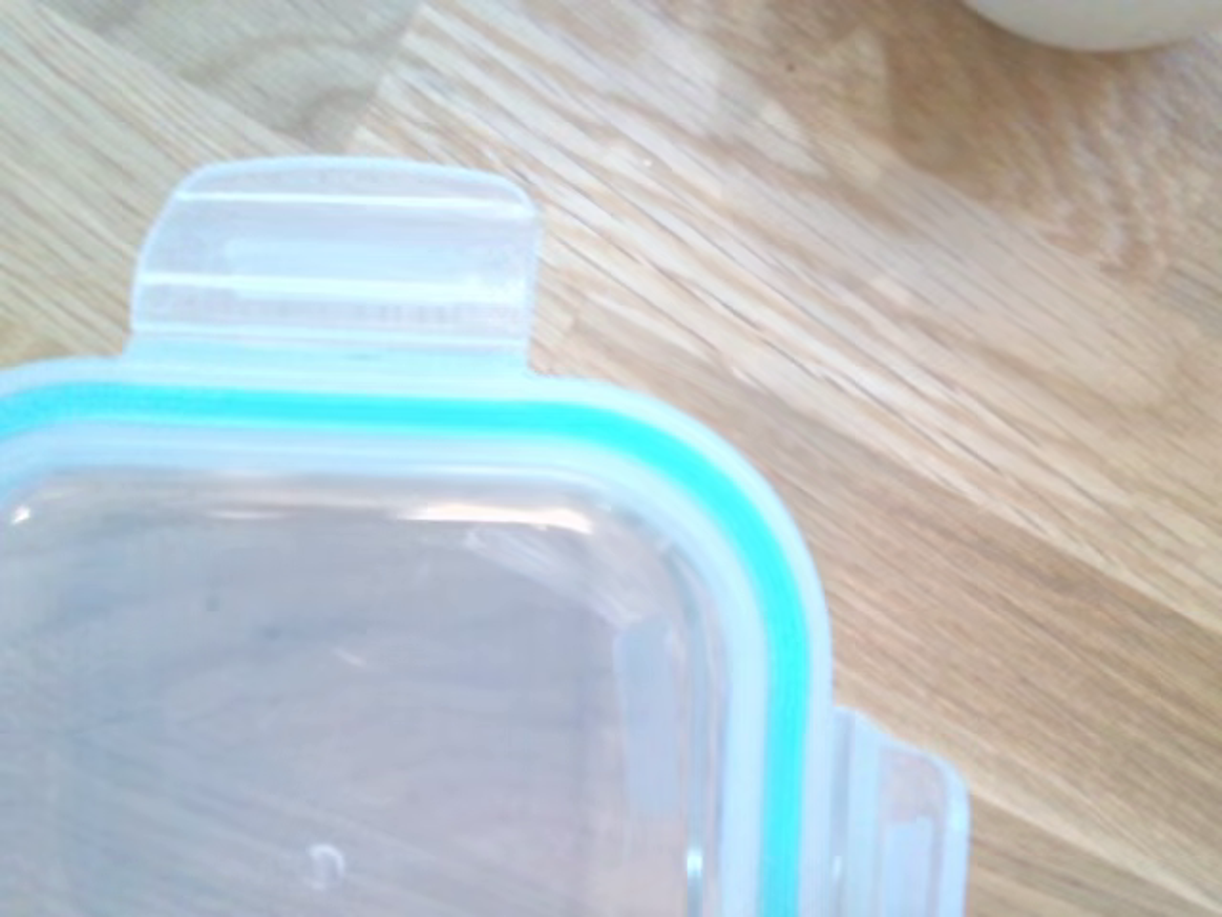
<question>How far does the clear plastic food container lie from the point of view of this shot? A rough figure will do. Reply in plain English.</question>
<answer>Seen from the camera, the clear plastic food container lies at a depth of 208 millimeters.</answer>
